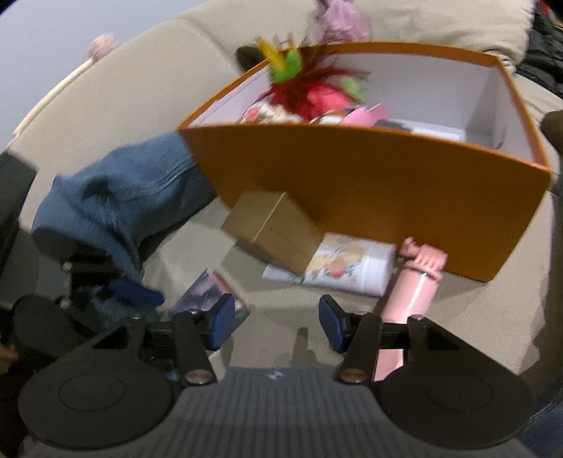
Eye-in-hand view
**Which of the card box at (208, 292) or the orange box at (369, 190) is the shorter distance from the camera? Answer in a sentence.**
It looks like the orange box is nearer.

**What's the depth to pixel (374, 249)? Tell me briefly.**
Looks like 7.5 in.

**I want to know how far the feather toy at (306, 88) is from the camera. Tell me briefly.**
11.1 in from the camera.

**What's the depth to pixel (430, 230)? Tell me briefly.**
6.2 in or so.

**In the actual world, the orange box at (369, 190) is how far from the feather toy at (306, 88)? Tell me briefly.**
Roughly 7.7 in in a straight line.

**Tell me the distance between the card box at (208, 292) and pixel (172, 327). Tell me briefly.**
Somewhere around 5.5 in.

